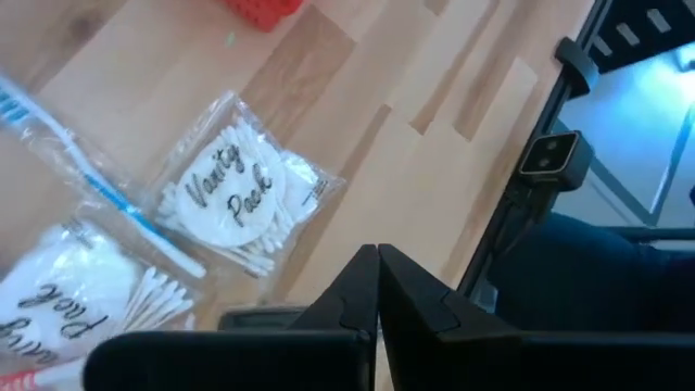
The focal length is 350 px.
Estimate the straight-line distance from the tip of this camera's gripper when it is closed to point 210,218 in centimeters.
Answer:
14.3

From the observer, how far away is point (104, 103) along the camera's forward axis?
21.5 centimetres

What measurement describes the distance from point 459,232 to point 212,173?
20.8 centimetres

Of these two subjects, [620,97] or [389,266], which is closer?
[389,266]

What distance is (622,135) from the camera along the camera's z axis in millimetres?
1725

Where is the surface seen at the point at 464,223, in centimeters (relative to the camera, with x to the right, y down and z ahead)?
(10.1, 2.1, 31.0)

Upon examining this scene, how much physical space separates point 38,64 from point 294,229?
0.182 meters

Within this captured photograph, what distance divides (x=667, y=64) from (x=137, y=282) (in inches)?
104.13

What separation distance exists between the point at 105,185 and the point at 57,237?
0.038 m

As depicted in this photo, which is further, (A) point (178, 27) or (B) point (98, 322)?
(A) point (178, 27)

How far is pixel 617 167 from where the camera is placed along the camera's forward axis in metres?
1.692

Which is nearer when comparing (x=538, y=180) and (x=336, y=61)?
(x=336, y=61)

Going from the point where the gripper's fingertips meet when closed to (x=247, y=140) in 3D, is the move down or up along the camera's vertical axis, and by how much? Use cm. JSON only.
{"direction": "up", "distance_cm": 5.6}

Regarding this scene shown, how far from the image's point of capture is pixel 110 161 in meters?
0.214

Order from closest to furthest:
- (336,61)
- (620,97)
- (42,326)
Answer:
(42,326) < (336,61) < (620,97)

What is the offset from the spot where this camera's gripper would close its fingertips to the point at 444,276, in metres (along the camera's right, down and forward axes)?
(0.071, 0.047, 0.190)

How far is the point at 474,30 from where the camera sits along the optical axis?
12.91 inches

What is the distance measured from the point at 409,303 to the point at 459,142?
0.269 m

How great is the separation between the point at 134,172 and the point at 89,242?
48 mm

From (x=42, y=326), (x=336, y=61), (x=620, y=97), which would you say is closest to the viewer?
(x=42, y=326)

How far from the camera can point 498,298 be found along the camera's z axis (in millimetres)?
321

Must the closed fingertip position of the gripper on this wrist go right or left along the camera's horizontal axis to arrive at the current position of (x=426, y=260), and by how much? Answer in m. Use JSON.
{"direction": "right", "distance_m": 0.054}

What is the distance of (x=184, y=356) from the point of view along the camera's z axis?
0.034 metres

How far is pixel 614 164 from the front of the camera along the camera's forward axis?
168.4 centimetres

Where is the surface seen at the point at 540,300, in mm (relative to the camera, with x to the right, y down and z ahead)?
(179, 95, 328)

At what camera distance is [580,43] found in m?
0.383

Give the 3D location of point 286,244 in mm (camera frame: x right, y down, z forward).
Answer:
(-45, 33, 251)
